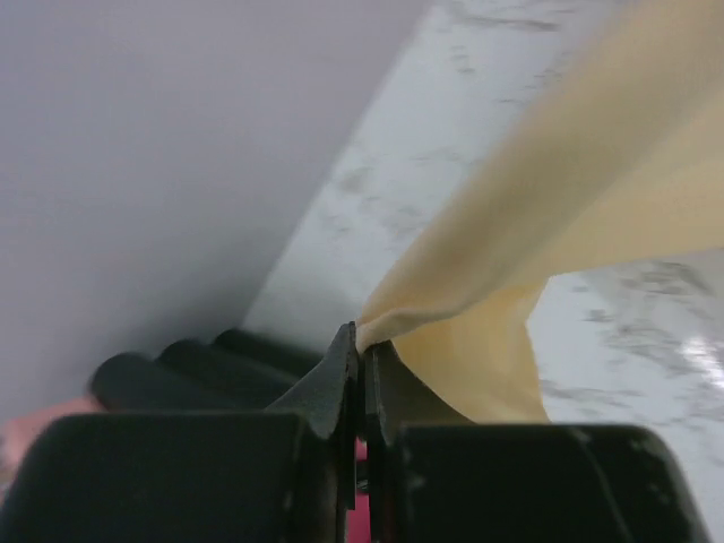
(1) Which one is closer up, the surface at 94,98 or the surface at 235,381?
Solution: the surface at 94,98
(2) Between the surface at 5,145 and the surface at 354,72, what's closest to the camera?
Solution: the surface at 5,145
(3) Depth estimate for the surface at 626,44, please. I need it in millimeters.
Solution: approximately 269mm
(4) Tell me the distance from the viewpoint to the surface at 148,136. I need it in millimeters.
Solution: approximately 281mm
